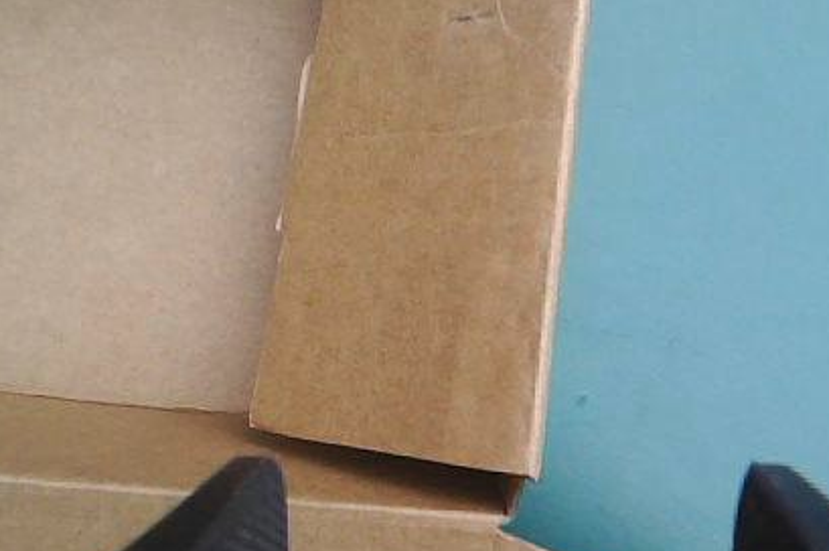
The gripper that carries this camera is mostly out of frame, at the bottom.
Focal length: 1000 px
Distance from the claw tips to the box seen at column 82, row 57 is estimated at 11.3 inches.
